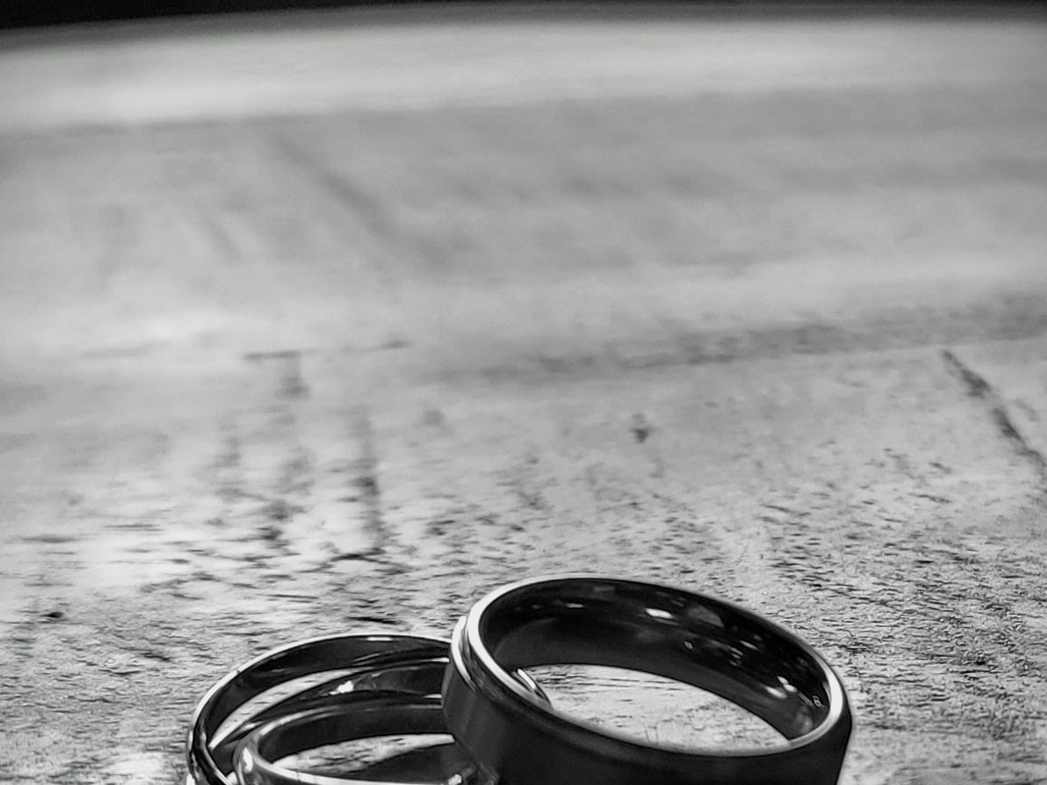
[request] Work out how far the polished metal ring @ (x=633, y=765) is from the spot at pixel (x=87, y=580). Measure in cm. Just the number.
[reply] 5.8
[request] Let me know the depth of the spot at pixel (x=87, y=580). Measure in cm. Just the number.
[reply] 17.2
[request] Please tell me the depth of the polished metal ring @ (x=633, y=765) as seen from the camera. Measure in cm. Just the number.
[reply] 12.7
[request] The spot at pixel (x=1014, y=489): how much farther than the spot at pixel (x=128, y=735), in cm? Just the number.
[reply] 3.7
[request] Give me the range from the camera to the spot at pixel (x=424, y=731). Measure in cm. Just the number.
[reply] 14.8
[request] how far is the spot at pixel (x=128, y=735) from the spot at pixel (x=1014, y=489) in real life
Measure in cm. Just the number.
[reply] 7.2
